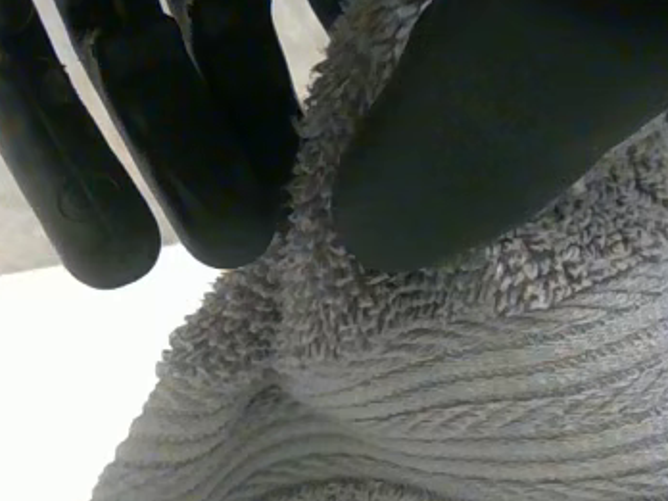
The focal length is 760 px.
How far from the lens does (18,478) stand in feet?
1.109

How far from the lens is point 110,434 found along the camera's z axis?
0.376 m

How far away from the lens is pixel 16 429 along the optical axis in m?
0.383

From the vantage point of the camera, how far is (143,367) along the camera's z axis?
0.453 meters

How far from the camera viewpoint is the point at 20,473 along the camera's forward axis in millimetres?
343

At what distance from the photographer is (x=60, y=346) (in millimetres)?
488
